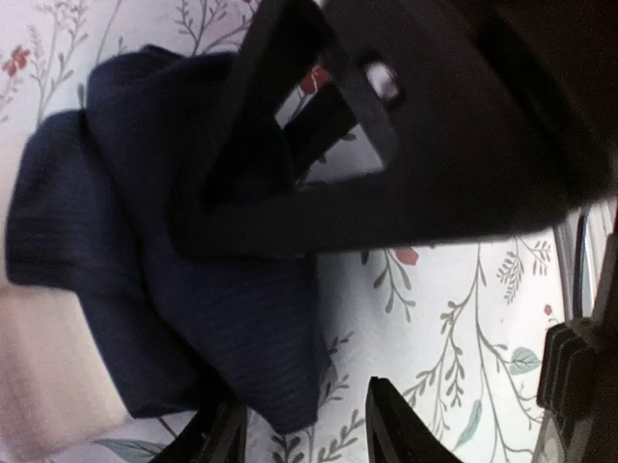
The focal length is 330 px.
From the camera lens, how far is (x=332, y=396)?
105mm

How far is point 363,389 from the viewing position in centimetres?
10.9

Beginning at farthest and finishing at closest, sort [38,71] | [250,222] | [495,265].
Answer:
1. [495,265]
2. [38,71]
3. [250,222]

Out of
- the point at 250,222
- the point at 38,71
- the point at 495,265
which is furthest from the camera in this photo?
the point at 495,265

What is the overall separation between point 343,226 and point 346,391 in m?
0.084

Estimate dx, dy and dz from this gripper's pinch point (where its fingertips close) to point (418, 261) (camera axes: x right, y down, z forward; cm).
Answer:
(4.3, -3.8, 2.7)

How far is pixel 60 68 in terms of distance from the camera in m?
0.090

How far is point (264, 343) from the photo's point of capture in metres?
0.072

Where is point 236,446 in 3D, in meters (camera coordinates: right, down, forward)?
(-0.020, 0.063, 0.079)

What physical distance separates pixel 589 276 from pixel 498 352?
10.5cm

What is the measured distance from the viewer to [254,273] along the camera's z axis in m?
0.072

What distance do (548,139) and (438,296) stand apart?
108mm

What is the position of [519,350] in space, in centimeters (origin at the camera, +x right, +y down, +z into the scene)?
(10.8, 6.3, 13.4)

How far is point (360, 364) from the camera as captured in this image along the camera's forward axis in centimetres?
11.0

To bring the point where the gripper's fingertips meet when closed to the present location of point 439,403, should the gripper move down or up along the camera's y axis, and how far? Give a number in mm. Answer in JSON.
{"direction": "down", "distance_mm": 23}

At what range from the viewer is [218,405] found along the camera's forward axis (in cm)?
7.5

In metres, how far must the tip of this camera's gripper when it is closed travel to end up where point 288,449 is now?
0.028

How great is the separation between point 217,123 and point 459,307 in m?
0.116

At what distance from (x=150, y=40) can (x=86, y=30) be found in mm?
29

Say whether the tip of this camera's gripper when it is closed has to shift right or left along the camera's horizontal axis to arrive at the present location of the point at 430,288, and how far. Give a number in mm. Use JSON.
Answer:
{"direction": "right", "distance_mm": 48}

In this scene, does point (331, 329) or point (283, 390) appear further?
point (331, 329)

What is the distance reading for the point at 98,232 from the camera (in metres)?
0.067

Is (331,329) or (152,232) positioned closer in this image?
(152,232)

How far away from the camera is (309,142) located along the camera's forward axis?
8.7cm

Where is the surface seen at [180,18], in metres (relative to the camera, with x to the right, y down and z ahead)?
(-0.050, -0.082, 0.106)

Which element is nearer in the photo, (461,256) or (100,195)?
(100,195)

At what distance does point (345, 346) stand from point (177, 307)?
0.062 m
